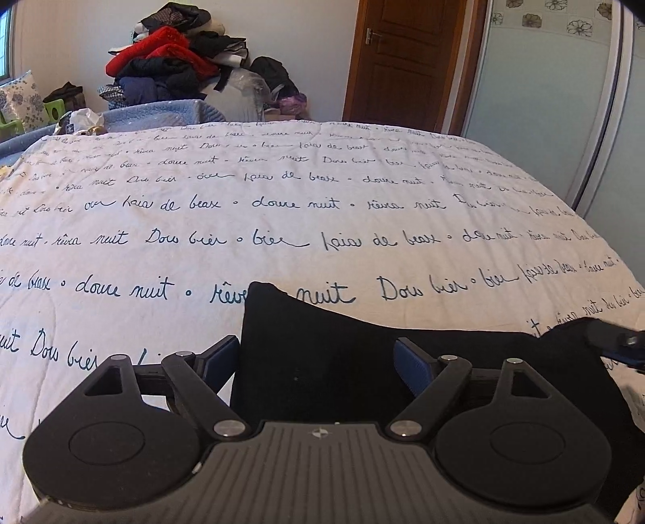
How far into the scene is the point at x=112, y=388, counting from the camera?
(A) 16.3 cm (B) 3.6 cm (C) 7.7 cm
(C)
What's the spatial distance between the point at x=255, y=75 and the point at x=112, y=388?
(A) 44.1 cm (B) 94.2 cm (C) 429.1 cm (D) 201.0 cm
(D)
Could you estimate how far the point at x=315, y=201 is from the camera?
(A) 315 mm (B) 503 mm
(A)
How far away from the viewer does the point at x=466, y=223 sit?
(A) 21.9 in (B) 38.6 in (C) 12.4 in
(C)
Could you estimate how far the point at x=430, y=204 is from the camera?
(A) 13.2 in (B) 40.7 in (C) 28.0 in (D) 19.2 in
(A)
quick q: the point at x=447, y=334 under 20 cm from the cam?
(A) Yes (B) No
(A)
